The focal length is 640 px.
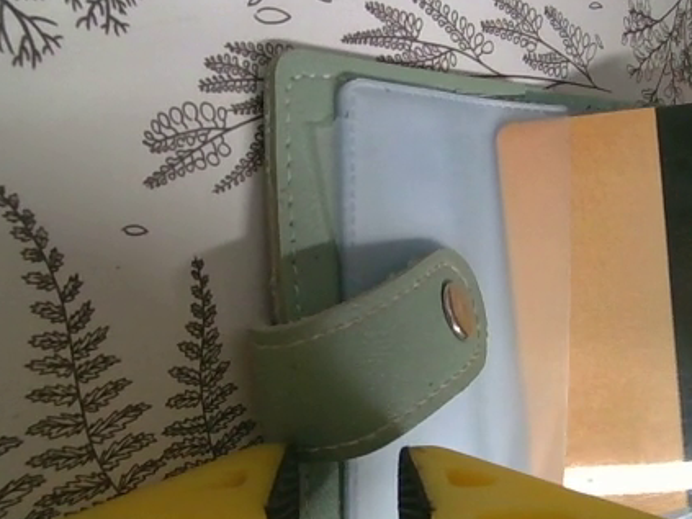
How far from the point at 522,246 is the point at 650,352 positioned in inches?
1.48

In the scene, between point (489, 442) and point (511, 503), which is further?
point (489, 442)

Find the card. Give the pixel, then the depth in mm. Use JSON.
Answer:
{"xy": [597, 306], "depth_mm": 129}

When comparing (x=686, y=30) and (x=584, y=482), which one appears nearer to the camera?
(x=584, y=482)

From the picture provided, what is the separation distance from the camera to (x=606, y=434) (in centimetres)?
13.1

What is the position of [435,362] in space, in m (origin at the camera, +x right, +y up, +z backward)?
(0.014, -0.016, -0.100)

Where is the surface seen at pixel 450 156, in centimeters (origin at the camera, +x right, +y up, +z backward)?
(1.9, 1.9, -11.4)

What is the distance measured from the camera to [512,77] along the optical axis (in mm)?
130

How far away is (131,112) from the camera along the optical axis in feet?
0.286

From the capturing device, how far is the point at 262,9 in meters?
0.097

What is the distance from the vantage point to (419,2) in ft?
0.377

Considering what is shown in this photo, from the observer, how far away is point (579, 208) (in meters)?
0.127

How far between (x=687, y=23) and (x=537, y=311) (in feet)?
0.330

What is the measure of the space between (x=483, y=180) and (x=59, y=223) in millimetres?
73

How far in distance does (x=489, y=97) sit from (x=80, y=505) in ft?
0.323

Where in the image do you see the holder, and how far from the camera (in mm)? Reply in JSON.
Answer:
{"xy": [300, 174], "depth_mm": 100}

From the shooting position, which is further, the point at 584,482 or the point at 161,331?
the point at 584,482

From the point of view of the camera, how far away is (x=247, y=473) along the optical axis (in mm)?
80

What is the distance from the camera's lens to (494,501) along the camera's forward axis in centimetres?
7.2
